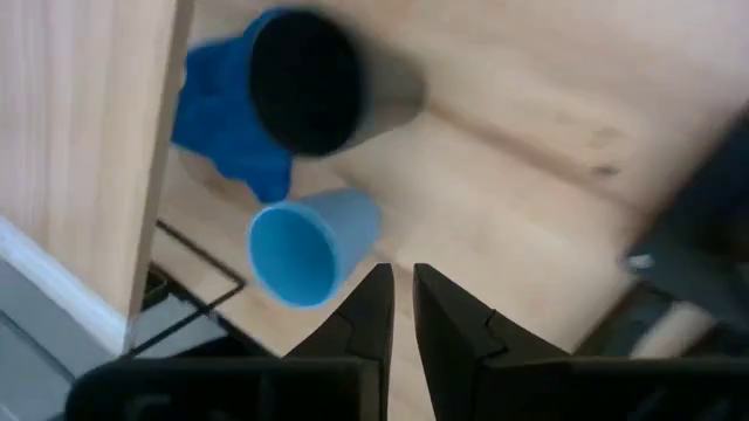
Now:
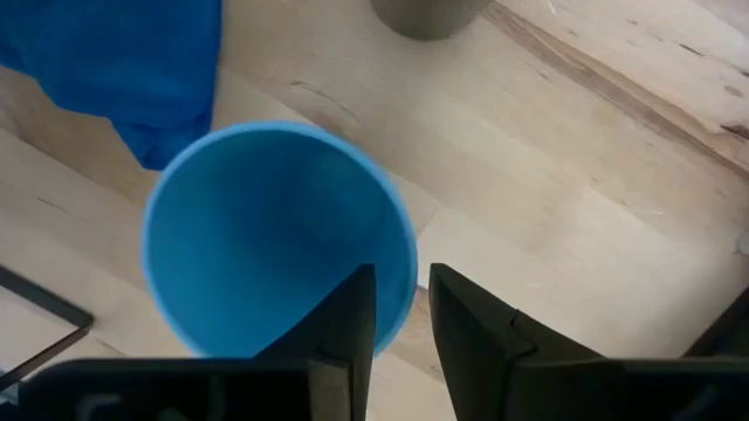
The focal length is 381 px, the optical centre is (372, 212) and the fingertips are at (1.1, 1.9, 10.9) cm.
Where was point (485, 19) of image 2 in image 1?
[428, 112]
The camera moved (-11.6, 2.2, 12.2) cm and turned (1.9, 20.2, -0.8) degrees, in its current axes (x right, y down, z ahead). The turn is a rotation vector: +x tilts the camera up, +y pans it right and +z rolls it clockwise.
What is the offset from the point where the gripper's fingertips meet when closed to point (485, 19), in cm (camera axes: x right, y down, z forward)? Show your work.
In image 1: (428, 112)
Lens distortion: small
Without the rotation = (428, 112) rotated by (-1.9, -20.2, 0.8) degrees = (294, 124)
Parallax in x = 294 − 485 = -191 px
Pixels from centre = 294 − 372 = -78 px
Depth = (focal length × move right − pixels from centre × move ahead) / parallax = (381 × (-11.6) − (-78) × 12.2) / (-191) = (-4419.6 − (-951.6)) / (-191) = -3468 / (-191) = 18.2 cm
Right of the camera = (x − centre x) × depth / focal length = (485 − 372) × 18.2 / 381 = 5.4 cm
Down from the camera = (y − centre y) × depth / focal length = (19 − 212) × 18.2 / 381 = -9.2 cm
Offset = (right, down, depth) − fingertips = (5.4, -9.2, 18.2) − (1.1, 1.9, 10.9) = (4.3, -11.1, 7.3) cm
Would closing now pinch that exact spot? no
